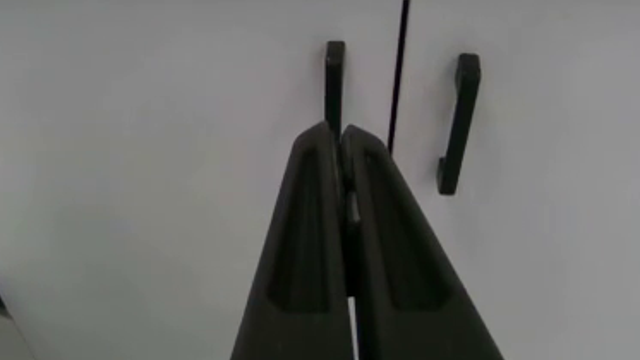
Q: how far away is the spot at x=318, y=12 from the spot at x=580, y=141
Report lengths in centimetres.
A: 17.6 cm
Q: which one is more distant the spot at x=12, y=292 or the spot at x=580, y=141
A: the spot at x=12, y=292
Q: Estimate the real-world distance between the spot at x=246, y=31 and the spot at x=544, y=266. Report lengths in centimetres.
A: 27.4 cm
